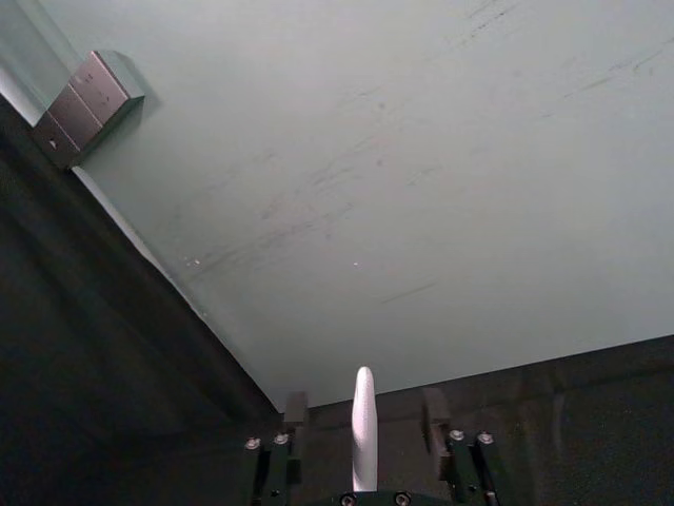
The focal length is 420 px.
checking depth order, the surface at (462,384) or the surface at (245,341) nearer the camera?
the surface at (462,384)

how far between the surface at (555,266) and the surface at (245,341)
roughly 0.652 m

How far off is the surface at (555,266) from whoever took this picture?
roughly 0.633 m

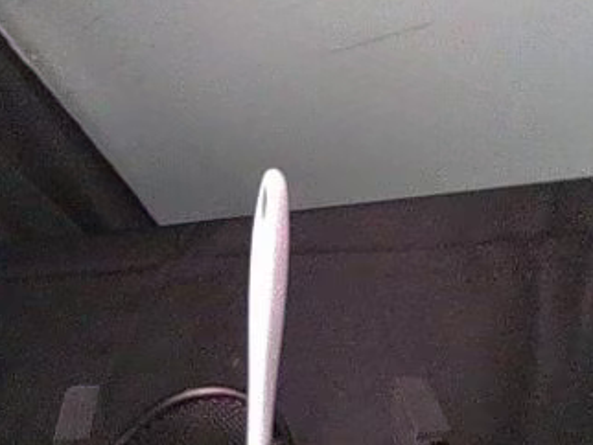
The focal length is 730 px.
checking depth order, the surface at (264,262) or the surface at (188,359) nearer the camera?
the surface at (264,262)

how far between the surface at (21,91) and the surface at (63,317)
roughly 0.464 m

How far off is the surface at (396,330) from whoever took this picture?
roughly 0.404 m

